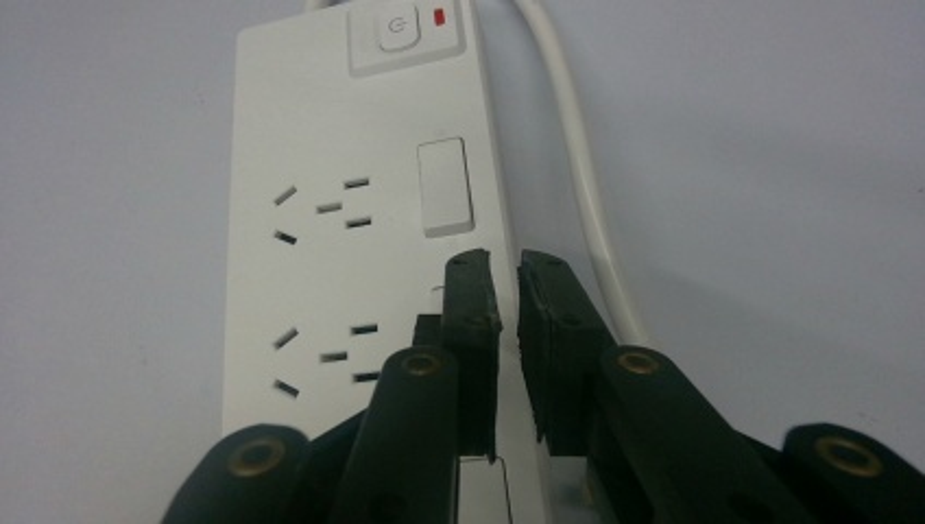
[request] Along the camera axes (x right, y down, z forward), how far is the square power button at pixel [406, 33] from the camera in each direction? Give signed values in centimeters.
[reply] [-1.8, -7.4, 15.3]
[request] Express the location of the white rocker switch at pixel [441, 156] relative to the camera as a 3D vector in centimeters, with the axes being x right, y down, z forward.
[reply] [-0.6, -3.1, 13.9]
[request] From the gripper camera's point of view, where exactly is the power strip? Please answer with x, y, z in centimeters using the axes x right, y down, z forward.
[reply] [-2.8, -2.1, 14.1]
